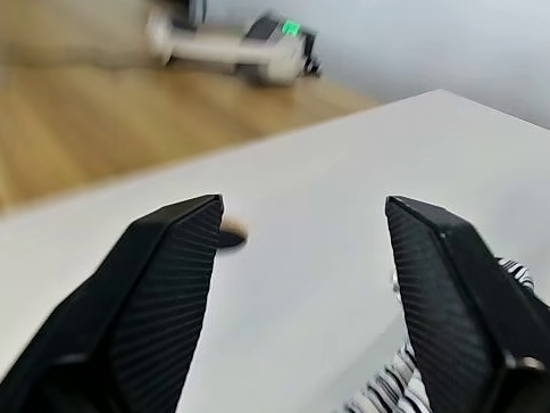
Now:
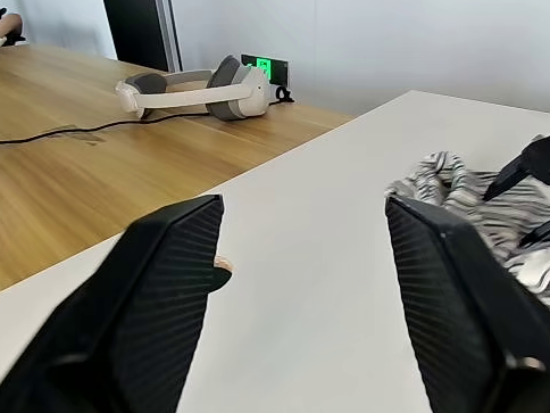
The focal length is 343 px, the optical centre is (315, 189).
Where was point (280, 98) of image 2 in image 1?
[307, 71]
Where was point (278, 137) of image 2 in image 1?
[302, 109]
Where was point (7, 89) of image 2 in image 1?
[30, 4]
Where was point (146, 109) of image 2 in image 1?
[172, 58]
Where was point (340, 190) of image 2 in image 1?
[358, 176]
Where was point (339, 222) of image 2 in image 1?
[353, 208]
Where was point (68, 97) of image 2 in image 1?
[92, 25]
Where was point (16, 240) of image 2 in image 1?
[30, 164]
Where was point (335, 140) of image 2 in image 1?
[358, 124]
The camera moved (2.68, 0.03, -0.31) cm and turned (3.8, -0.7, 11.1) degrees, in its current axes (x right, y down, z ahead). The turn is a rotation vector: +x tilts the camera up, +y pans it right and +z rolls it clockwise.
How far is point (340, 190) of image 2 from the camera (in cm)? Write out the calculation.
Match in image 1: (358, 176)
Lens distortion: small
Corrected for the turn = (358, 176) rotated by (-3.8, 0.7, -11.1) degrees = (361, 190)
Disparity in x = 361 - 340 = 21 px
Pixels from centre = 361 - 315 = 46 px
Depth = (focal length * move right - pixels from centre * move ahead) / disparity = (343 * 2.68 - 46 * (-0.31)) / 21 = (919.24 - (-14.26)) / 21 = 933.5 / 21 = 44.5 cm
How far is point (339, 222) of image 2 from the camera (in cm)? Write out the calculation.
Match in image 1: (353, 208)
Lens distortion: small
Corrected for the turn = (353, 208) rotated by (-3.8, 0.7, -11.1) degrees = (363, 223)
Disparity in x = 363 - 339 = 24 px
Pixels from centre = 363 - 315 = 48 px
Depth = (focal length * move right - pixels from centre * move ahead) / disparity = (343 * 2.68 - 48 * (-0.31)) / 24 = (919.24 - (-14.88)) / 24 = 934.12 / 24 = 38.9 cm
